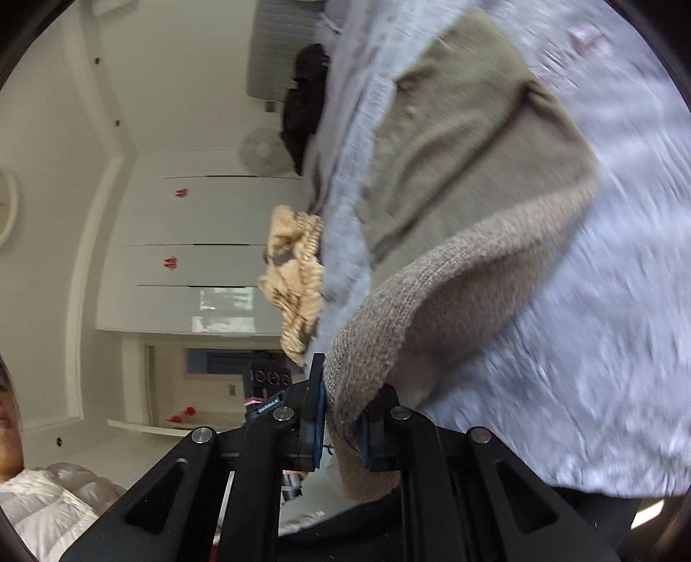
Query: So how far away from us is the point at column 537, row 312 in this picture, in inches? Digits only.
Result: 5.8
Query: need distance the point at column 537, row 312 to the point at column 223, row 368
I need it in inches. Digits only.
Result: 150.5
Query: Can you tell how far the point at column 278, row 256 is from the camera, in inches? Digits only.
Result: 35.2
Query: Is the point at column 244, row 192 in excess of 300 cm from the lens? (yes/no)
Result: No.
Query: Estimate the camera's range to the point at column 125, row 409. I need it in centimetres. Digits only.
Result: 165.0
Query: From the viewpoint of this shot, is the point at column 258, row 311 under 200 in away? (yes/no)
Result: Yes.
